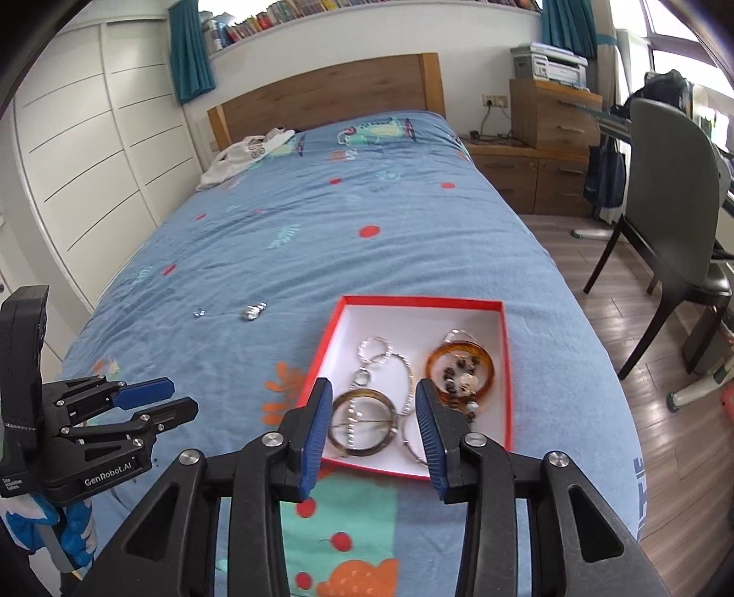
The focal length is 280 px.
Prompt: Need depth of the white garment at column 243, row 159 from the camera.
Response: 1.254 m

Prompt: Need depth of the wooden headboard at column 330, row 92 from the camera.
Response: 1.325 m

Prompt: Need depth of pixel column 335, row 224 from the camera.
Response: 0.600 m

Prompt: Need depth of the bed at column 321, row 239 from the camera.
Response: 0.561 m

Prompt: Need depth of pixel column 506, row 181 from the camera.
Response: 1.349 m

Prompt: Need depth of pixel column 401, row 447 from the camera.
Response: 0.254 m

